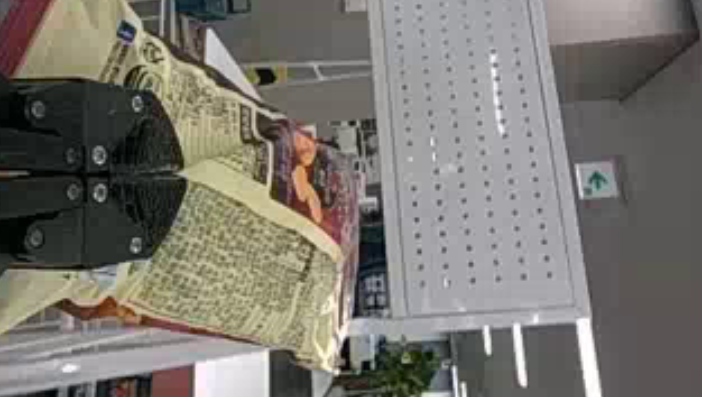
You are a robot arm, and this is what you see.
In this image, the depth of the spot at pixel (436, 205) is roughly 0.499 m.
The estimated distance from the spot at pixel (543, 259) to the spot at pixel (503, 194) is 0.074 m.
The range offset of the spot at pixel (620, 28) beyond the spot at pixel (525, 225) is 1.704 m.
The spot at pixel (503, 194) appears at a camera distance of 0.495 m.
